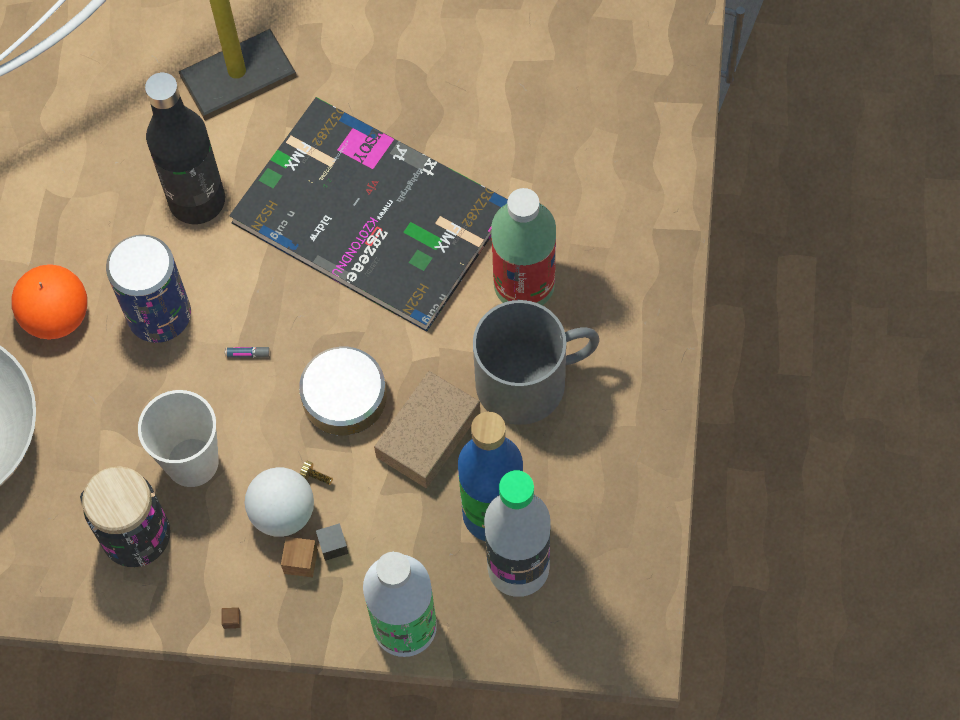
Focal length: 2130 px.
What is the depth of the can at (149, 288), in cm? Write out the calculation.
Actual size ≈ 6.4 cm
Endpoints: (118, 301), (179, 276)
Size in pixels = √((179 - 118)² + (301 - 276)²) = 66 px
Distance = focal length × actual size / size in pixels = 2130 × 6.4 / 66 = 206.5 cm
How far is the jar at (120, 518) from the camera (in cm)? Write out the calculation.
Actual size ≈ 6.7 cm
Endpoints: (93, 533), (158, 500)
Size in pixels = √((158 - 93)² + (533 - 500)²) = 73 px
Distance = focal length × actual size / size in pixels = 2130 × 6.7 / 73 = 195.5 cm
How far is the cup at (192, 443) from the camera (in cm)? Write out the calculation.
Actual size ≈ 9.6 cm
Endpoints: (152, 400), (216, 469)
Size in pixels = √((216 - 152)² + (469 - 400)²) = 94 px
Distance = focal length × actual size / size in pixels = 2130 × 9.6 / 94 = 217.5 cm
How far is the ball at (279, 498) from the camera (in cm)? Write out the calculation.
Actual size ≈ 6.6 cm
Endpoints: (279, 467), (279, 536)
Size in pixels = 536 - 467 = 69 px
Distance = focal length × actual size / size in pixels = 2130 × 6.6 / 69 = 203.7 cm
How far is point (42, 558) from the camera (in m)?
2.077
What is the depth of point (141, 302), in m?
2.069
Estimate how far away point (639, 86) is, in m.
2.268
